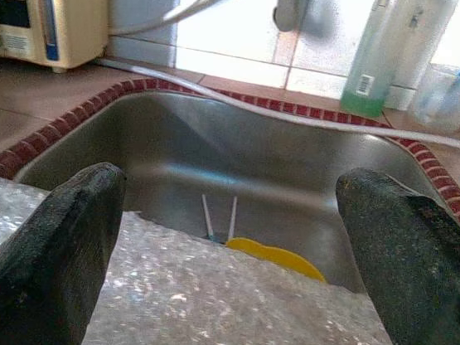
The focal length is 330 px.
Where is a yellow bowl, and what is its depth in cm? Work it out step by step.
Pixel: (305, 266)
Edge pixels: (231, 239), (319, 271)
Apparent size = √((319 - 231)² + (271 - 239)²) = 94 px
Real size ≈ 9.8 cm
Depth = focal length × real size / apparent size = 330 × 9.8 / 94 = 34.4 cm
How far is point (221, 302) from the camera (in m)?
0.157
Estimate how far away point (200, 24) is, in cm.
52.6
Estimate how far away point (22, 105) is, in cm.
37.7
